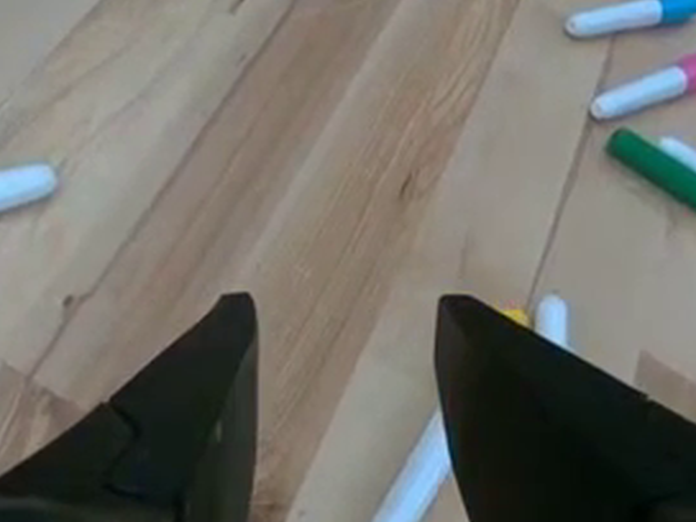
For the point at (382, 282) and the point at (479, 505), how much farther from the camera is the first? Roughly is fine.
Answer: 171 millimetres.
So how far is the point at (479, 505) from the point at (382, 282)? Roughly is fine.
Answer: 173 millimetres.
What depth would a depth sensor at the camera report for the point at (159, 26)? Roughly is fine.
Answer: 275 millimetres.
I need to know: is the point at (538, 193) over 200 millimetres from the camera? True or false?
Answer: True.
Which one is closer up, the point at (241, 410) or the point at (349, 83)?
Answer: The point at (241, 410).
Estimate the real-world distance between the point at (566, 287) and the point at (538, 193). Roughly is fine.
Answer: 38 millimetres.
